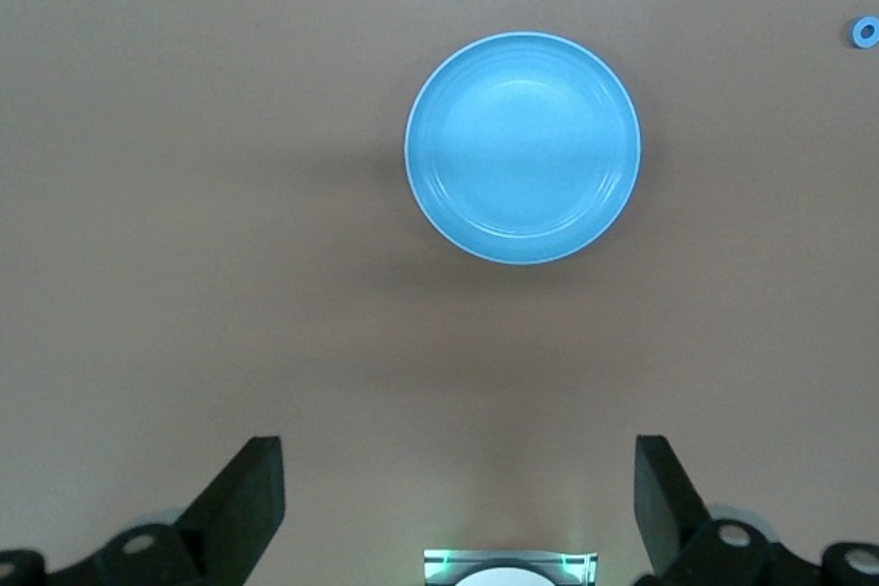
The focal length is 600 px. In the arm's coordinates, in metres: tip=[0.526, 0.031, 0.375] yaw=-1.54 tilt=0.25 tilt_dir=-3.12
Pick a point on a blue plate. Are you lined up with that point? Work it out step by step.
Blue plate: pixel (522, 139)
Going straight down, the gripper lands at: (486, 149)
Error right in the picture ≈ 0.031 m
Error up in the picture ≈ 0.008 m
Picture right, in the arm's axes = (cos(yaw), sin(yaw)) = (cos(-1.54), sin(-1.54)) = (0.031, -1.000)
Picture up, in the arm's axes = (-sin(yaw), cos(yaw)) = (1.000, 0.031)
Move = error right × picture right + error up × picture up = 0.031 × (0.031, -1.000) + 0.008 × (1.000, 0.031) = (0.009, -0.031) m
Target = tip + move = (0.526, 0.031) + (0.009, -0.031) = (0.535, 0.000) m
Distance to move = √(0.009² + (-0.031)²) = 0.032 m
Lined up (within 0.02 m)? 0.032 ≥ 0.02, so no
